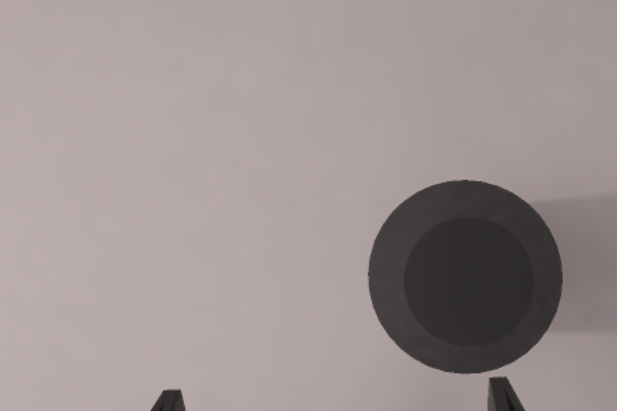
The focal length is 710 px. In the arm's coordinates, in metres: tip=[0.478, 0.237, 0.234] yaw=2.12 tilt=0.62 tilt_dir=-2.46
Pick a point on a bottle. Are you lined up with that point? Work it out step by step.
Bottle: at (465, 276)
Spot straight below the gripper: (406, 314)
Error right in the image ≈ 0.027 m
Error up in the image ≈ 0.023 m
Image right, in the arm's axes = (cos(yaw), sin(yaw)) = (cos(2.12), sin(2.12)) = (-0.522, 0.853)
Image up, in the arm's axes = (-sin(yaw), cos(yaw)) = (-0.853, -0.522)
Move = error right × image right + error up × image up = 0.027 × (-0.522, 0.853) + 0.023 × (-0.853, -0.522) = (-0.034, 0.011) m
Target = tip + move = (0.478, 0.237) + (-0.034, 0.011) = (0.444, 0.248) m
Length of the move = √((-0.034)² + 0.011²) = 0.036 m
Lined up (within 0.02 m)? 0.036 ≥ 0.02, so no
